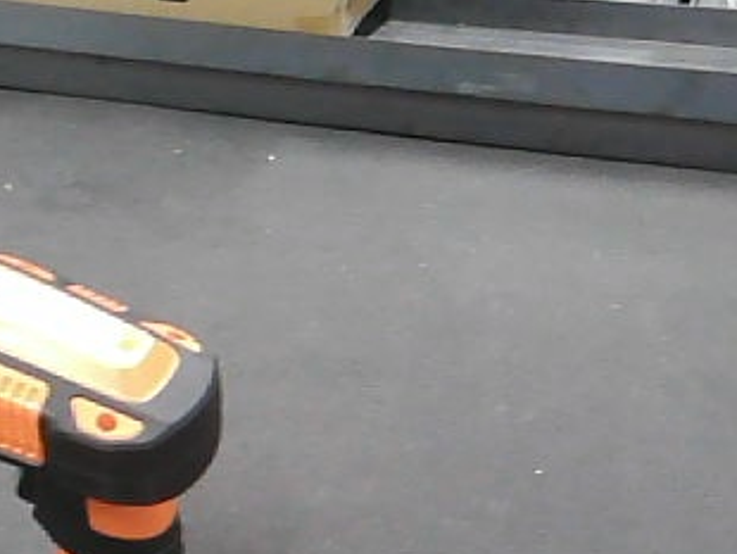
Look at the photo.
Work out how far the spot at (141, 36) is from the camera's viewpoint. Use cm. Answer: Approximately 93.1cm.
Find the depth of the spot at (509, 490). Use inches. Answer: Approximately 21.9in.
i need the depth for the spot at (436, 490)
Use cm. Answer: Approximately 55.7cm.
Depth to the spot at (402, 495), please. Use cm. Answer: Approximately 55.4cm.
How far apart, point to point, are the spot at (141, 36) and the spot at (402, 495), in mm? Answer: Approximately 516mm.
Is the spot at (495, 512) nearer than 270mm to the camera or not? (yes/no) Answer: No.
